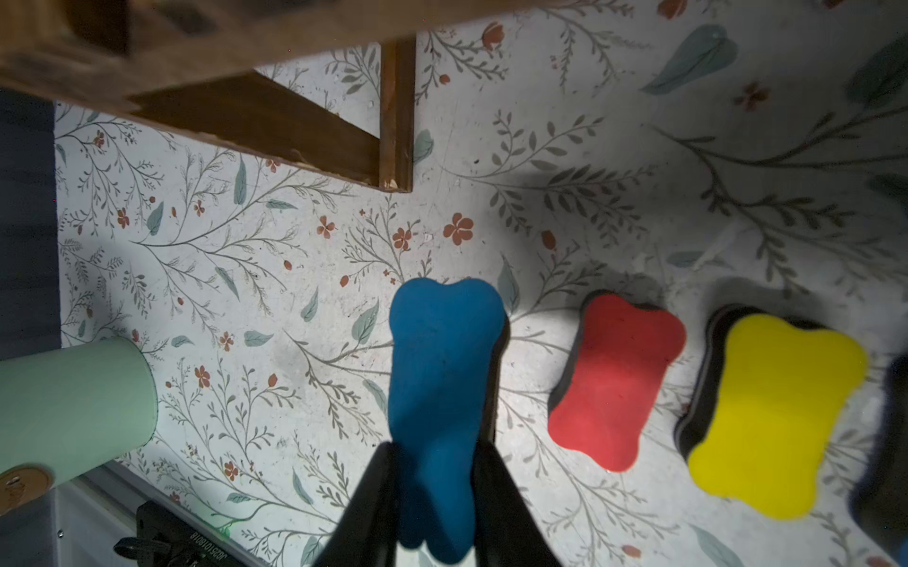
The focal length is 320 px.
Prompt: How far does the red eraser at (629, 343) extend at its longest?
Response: My estimate is 67 millimetres.

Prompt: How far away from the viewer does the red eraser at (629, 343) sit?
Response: Maybe 136 millimetres.

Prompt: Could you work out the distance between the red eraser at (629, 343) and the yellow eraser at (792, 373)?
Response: 54 millimetres or so.

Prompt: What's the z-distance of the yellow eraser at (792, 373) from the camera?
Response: I'd say 118 millimetres.

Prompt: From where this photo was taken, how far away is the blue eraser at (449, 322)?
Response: Roughly 96 millimetres.

